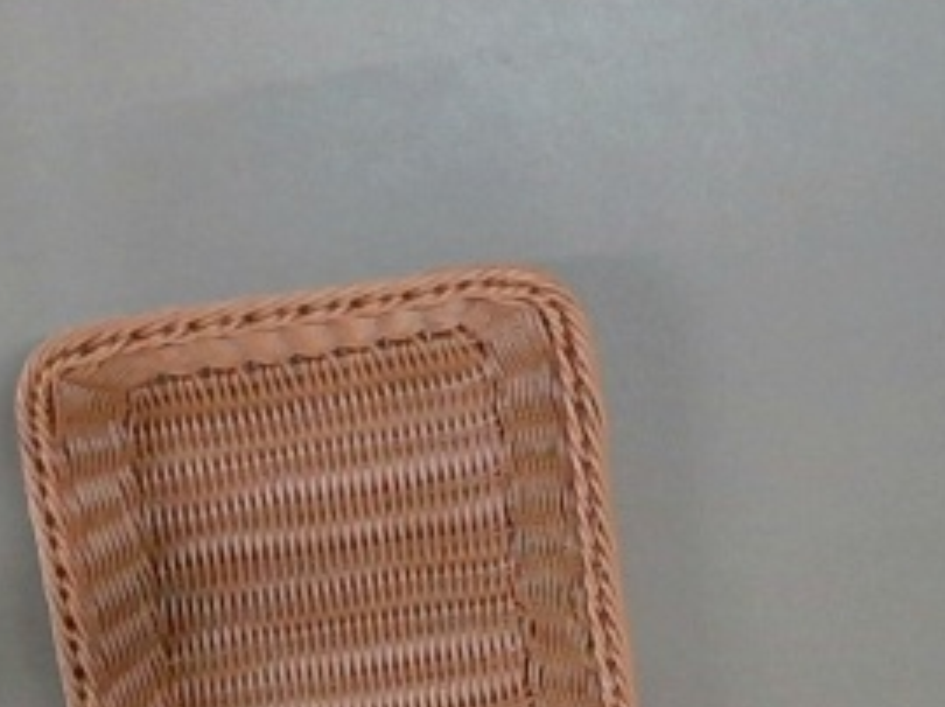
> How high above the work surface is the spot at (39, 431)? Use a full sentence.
The spot at (39, 431) is 6.0 centimetres above the work surface.
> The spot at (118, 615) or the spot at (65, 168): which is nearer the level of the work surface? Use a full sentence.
Of the spot at (118, 615) and the spot at (65, 168), the spot at (65, 168) is lower.
